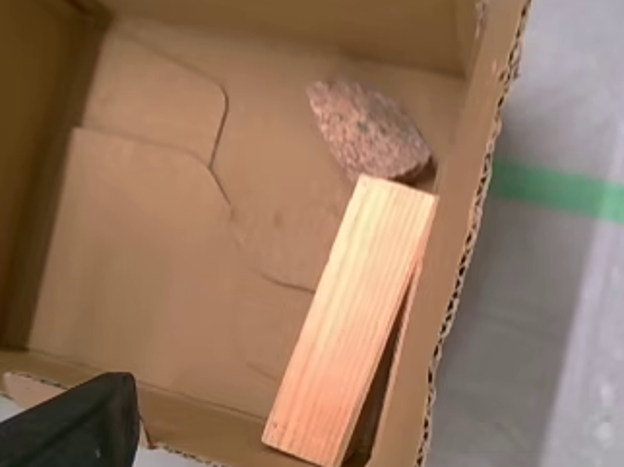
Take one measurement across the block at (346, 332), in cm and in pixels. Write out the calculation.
True size ≈ 12.2 cm
Edge pixels: (300, 456), (401, 186)
Apparent size = sqrt((401 - 300)^2 + (456 - 186)^2) = 288 px
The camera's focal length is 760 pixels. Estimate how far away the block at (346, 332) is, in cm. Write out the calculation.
Depth = focal length * true size / apparent size = 760 * 12.2 / 288 = 32.2 cm
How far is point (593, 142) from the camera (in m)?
0.376
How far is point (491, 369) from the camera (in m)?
0.374
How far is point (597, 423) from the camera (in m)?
0.364
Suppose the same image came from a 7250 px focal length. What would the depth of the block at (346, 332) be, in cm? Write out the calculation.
Depth = focal length * true size / apparent size = 7250 * 12.2 / 288 = 307.1 cm
